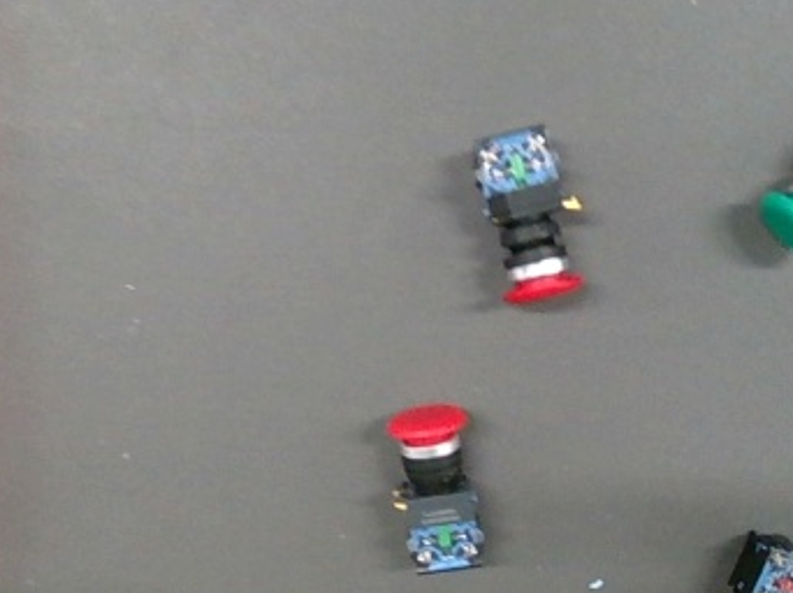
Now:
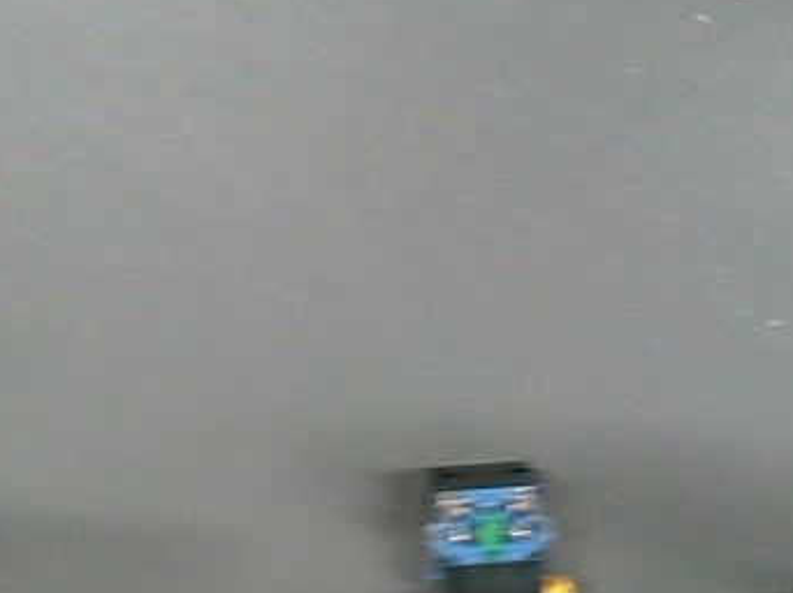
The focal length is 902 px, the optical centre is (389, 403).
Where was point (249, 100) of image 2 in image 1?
out of view
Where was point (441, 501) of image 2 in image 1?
[479, 152]
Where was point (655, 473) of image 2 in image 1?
[628, 124]
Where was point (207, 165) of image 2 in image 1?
out of view
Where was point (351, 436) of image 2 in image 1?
[412, 135]
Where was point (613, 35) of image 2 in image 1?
out of view
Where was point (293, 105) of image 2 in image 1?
out of view
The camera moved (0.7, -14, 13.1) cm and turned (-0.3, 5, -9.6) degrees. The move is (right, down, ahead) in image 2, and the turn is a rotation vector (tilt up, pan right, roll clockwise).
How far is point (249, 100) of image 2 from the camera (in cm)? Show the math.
Match in image 1: out of view, so can't triangulate
Depth: about 27.0 cm
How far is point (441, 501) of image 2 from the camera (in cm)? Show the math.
Match in image 1: (479, 152)
Lens distortion: small
Corrected for the turn = (479, 152) rotated by (0.3, -5, 9.6) degrees = (441, 161)
Parallax in y = 161 - 501 = -340 px
Pixels from centre = 161 - 403 = -242 px
Depth = (focal length * move down - pixels from centre * move ahead) / parallax = (902 * (-14) - (-242) * 13.1) / (-340) = (-12628 - (-3170.2)) / (-340) = -9457.8 / (-340) = 27.8 cm
